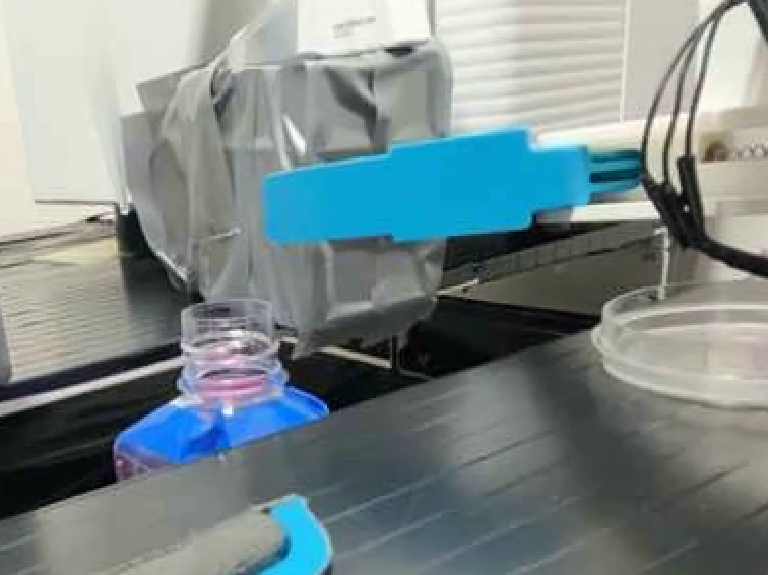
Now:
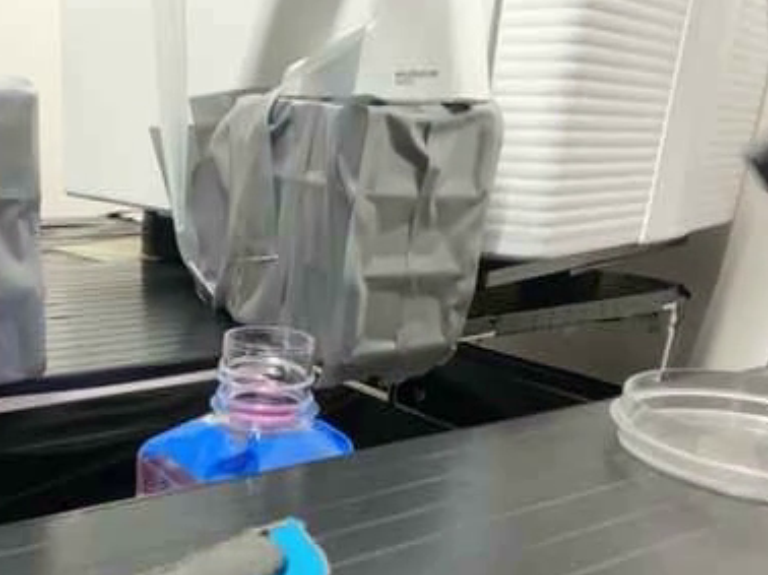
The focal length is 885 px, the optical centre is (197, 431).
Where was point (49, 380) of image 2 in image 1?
[19, 385]
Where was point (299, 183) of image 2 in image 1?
[249, 152]
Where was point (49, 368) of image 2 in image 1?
[17, 373]
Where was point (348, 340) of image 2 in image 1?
[320, 305]
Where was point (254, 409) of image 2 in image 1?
[223, 385]
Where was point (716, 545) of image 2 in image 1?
[706, 459]
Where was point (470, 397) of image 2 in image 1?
[473, 353]
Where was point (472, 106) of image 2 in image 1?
[415, 47]
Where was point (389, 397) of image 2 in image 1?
[391, 364]
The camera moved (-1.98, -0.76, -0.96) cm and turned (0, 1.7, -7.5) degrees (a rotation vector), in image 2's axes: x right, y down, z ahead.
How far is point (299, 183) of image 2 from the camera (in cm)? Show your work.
Same point in image 1: (249, 152)
Lens distortion: small
Corrected for the turn = (249, 152) rotated by (0, -1.7, 7.5) degrees = (259, 160)
Disparity in x = 259 - 299 = -40 px
Pixels from centre = 259 - 197 = 62 px
Depth = (focal length · move right - pixels from centre · move ahead) / disparity = (885 · (-1.98) - 62 · (-0.96)) / (-40) = (-1752.3 - (-59.52)) / (-40) = -1692.78 / (-40) = 42.3 cm
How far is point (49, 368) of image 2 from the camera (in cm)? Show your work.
Same point in image 1: (17, 373)
Lens distortion: small
Corrected for the turn = (17, 373) rotated by (0, -1.7, 7.5) degrees = (-1, 348)
Disparity in x = -1 - 49 = -50 px
Pixels from centre = -1 - 197 = -198 px
Depth = (focal length · move right - pixels from centre · move ahead) / disparity = (885 · (-1.98) - (-198) · (-0.96)) / (-50) = (-1752.3 - 190.08) / (-50) = -1942.38 / (-50) = 38.8 cm
